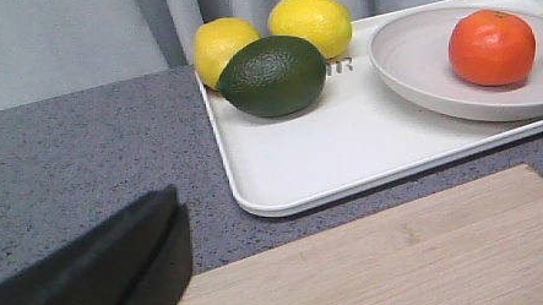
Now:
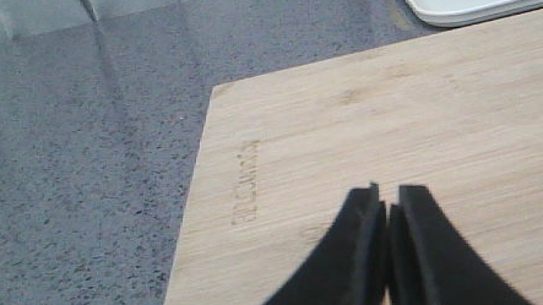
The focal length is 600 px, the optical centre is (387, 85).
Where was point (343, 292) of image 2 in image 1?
on the gripper
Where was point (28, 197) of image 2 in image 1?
out of view
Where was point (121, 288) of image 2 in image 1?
out of view
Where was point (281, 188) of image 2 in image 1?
out of view
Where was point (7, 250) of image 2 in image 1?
out of view
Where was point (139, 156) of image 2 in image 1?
out of view
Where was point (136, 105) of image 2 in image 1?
out of view
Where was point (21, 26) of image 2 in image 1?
out of view
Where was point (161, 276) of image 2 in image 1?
out of view
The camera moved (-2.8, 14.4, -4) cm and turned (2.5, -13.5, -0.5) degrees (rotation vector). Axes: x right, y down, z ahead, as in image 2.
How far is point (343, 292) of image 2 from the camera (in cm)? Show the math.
In image 1: it moves with the camera, so can't triangulate
Estimated depth ~ 7.8 cm
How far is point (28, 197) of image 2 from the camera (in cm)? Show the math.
In image 1: out of view, so can't triangulate
Estimated depth ~ 32.0 cm
